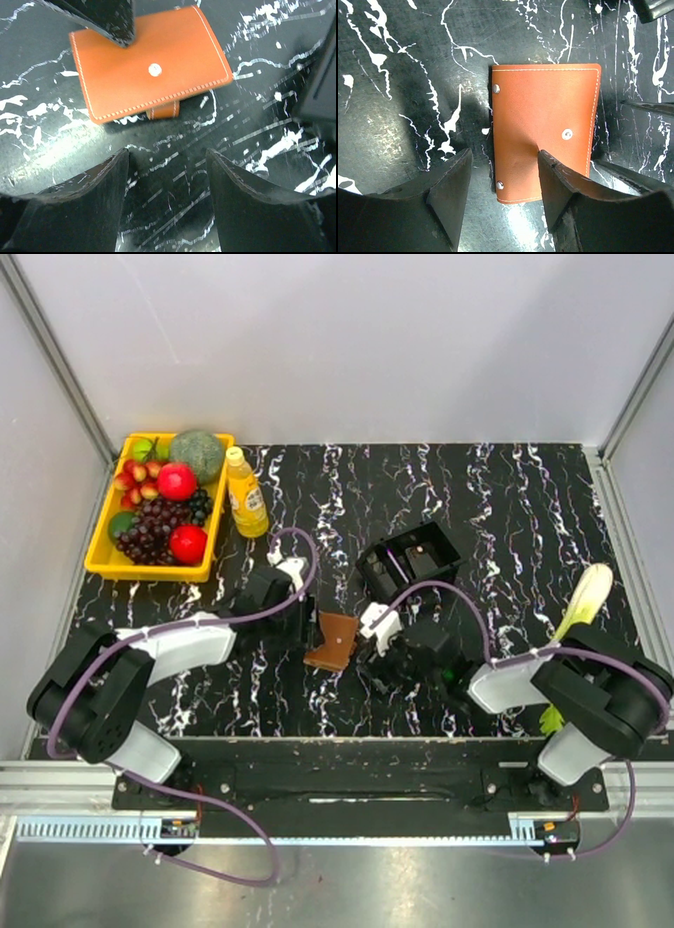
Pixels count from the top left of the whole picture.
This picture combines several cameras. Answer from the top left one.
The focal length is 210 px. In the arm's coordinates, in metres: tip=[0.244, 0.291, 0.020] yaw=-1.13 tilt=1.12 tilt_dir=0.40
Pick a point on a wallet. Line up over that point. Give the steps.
Wallet: pixel (152, 79)
Spot straight below the gripper: (167, 156)
Offset right in the image ≈ -0.011 m
Offset up in the image ≈ 0.051 m
Image right, in the arm's axes = (cos(yaw), sin(yaw)) = (cos(-1.13), sin(-1.13)) = (0.427, -0.904)
Image up, in the arm's axes = (-sin(yaw), cos(yaw)) = (0.904, 0.427)
Move = offset right · image right + offset up · image up = -0.011 · (0.427, -0.904) + 0.051 · (0.904, 0.427) = (0.041, 0.032) m
Target = tip + move = (0.244, 0.291) + (0.041, 0.032) = (0.285, 0.323) m
Distance to move = √(0.041² + 0.032²) = 0.052 m
Lined up to begin with (within 0.02 m)? 0.052 ≥ 0.02, so no
